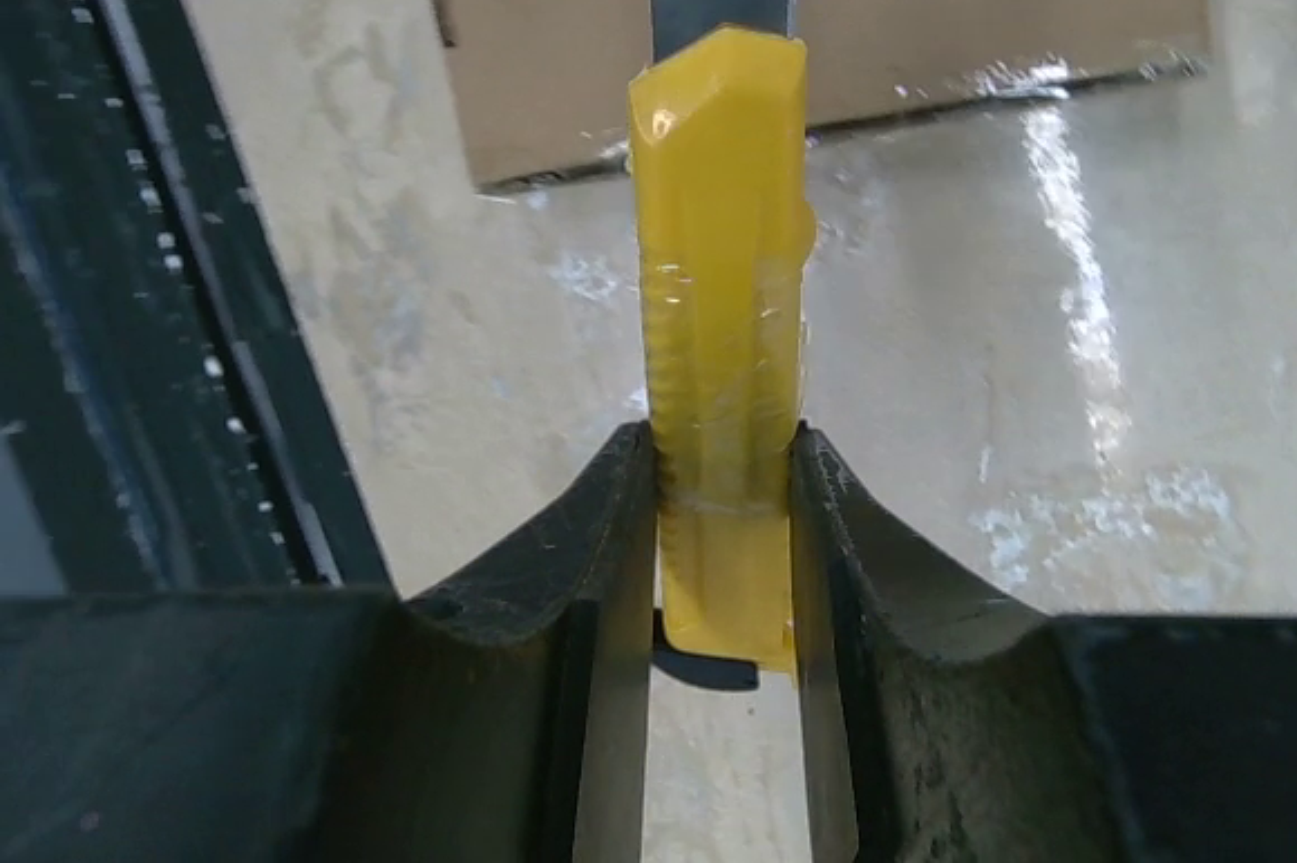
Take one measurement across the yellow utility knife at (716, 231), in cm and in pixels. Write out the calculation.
Real span ≈ 2.4 cm
Endpoints: (639, 234), (813, 228)
Span in the image = √((813 - 639)² + (234 - 228)²) = 174 px
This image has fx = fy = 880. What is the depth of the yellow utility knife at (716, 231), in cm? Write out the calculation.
Distance = focal length × real span / span in the image = 880 × 2.4 / 174 = 12.1 cm
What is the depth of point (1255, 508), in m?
0.26
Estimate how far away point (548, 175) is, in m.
0.26
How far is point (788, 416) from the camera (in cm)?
13.5
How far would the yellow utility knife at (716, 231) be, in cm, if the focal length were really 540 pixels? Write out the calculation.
Distance = focal length × real span / span in the image = 540 × 2.4 / 174 = 7.4 cm
